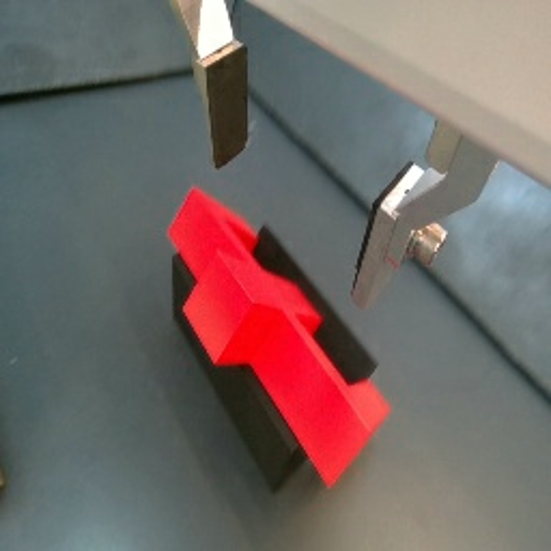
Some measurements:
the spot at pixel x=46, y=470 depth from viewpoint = 18.6 centimeters
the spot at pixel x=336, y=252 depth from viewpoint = 33.4 centimeters
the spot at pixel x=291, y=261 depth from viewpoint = 25.9 centimeters
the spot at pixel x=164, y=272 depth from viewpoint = 27.8 centimeters
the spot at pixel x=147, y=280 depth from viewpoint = 26.9 centimeters
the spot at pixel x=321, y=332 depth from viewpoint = 24.2 centimeters
